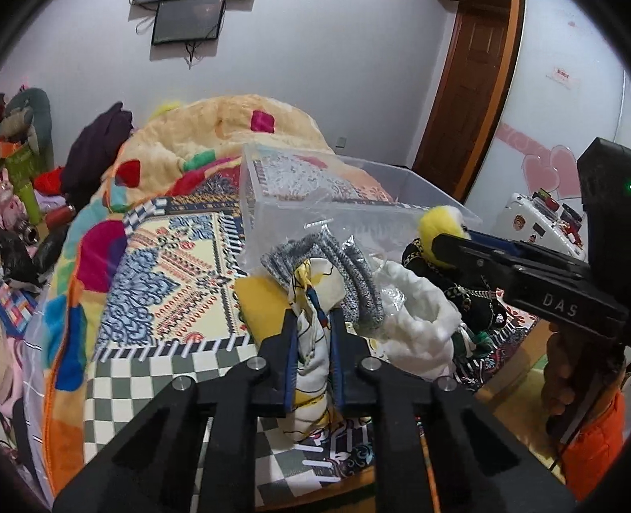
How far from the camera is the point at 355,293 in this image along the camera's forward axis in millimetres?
146

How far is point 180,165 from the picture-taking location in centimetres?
56.2

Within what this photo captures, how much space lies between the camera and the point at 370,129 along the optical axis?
6.122 ft

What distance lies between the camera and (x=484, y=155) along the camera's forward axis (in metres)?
1.032

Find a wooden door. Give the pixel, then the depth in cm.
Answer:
(467,88), 140.9 cm

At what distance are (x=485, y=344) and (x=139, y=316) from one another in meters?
0.267

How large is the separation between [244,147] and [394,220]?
18.3 cm

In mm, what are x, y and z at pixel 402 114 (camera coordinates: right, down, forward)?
(786, -1289, 1865)

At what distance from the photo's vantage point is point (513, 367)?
0.155 meters

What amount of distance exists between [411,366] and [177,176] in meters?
0.666

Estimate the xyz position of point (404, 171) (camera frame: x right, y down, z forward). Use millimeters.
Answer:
(139, -133, 353)

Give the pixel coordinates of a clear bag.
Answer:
(355, 276)

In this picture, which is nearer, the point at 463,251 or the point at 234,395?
the point at 234,395

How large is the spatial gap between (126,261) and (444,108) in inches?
95.24

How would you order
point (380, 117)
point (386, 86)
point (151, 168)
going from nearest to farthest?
point (151, 168), point (386, 86), point (380, 117)

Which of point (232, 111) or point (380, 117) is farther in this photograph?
point (380, 117)

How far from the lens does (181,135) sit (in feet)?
1.996

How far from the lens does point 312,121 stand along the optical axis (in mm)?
878

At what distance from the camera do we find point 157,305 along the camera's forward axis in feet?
0.510
